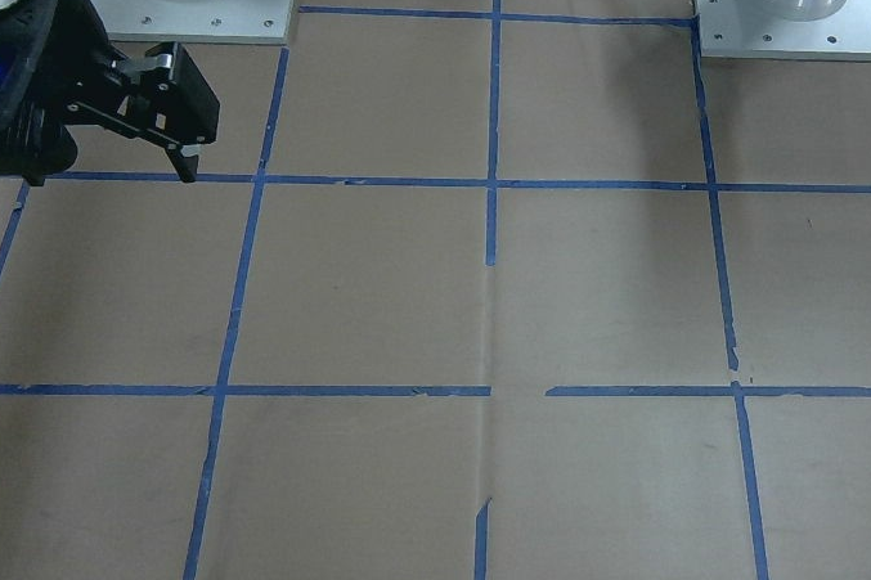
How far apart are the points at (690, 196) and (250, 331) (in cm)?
47.7
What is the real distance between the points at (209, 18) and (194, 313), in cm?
38.2
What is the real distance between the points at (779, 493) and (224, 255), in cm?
59.0
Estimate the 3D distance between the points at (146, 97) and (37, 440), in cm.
47.4
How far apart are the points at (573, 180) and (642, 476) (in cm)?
33.2
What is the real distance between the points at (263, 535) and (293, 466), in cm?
6.4
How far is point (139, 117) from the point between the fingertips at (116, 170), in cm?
7.8
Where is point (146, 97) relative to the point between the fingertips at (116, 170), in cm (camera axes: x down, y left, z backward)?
-3.3, -5.1, 7.0
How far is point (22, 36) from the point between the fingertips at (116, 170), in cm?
17.4
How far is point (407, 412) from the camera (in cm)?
83.7
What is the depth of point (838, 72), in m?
1.08
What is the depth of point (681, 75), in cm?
106.1
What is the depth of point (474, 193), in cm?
95.9
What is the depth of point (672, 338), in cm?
89.0
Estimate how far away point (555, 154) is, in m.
0.99
